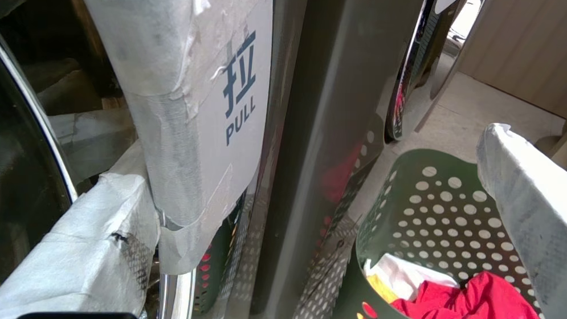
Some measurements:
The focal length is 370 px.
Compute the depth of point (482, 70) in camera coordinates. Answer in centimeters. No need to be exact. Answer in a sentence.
Seen from the camera, point (482, 70) lies at a depth of 72 centimeters.
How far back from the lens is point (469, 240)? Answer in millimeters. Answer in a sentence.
The camera sees point (469, 240) at a depth of 493 millimeters.
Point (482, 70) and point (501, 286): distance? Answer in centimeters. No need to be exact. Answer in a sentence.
Measured point to point, point (482, 70) and point (501, 286) are 44 centimeters apart.
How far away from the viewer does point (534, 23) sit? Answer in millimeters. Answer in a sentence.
Seen from the camera, point (534, 23) lies at a depth of 644 millimeters.
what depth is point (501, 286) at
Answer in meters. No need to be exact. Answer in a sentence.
Relative to the camera, point (501, 286) sits at a depth of 0.48 meters.
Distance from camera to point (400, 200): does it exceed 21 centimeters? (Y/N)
Y
